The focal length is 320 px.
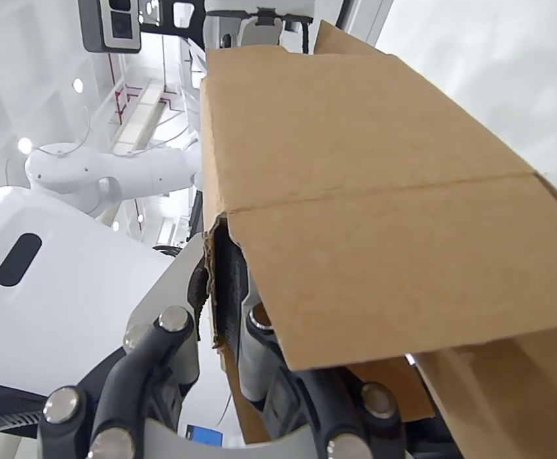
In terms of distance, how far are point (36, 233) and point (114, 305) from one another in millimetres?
121

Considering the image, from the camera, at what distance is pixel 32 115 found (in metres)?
3.89

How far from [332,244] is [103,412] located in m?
0.06

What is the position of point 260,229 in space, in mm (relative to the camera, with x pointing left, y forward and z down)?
(5, 75, 0)

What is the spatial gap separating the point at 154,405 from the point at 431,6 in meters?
0.57

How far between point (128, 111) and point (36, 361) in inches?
247.91

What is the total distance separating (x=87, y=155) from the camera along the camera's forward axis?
0.47 metres

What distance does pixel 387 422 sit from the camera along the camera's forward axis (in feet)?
0.22

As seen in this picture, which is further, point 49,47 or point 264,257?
point 49,47

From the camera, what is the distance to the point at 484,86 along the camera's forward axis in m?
0.34

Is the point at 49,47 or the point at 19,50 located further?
the point at 49,47

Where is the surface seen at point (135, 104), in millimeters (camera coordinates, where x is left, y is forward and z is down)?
(2695, 5646, -2320)

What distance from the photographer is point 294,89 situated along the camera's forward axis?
4.43 inches

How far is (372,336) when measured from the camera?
2.64 inches

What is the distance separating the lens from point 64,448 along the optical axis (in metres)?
0.05

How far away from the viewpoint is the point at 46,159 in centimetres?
43.8

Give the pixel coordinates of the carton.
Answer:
[356, 220]

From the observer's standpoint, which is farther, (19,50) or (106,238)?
(19,50)
